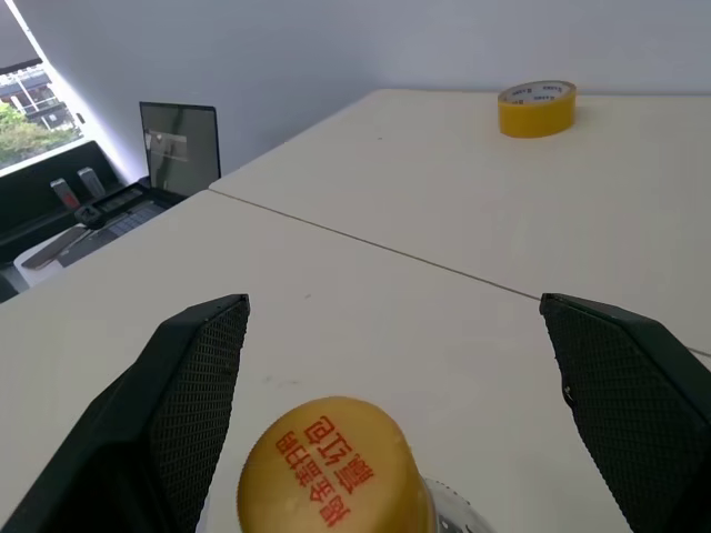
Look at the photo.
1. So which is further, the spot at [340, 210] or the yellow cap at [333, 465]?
The more distant is the spot at [340, 210].
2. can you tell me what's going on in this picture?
a black two-fingered gripper is open around a capped container on a pale tabletop, with a roll of tape further back and an open laptop off to the left.
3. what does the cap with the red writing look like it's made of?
plastic, by the look of it
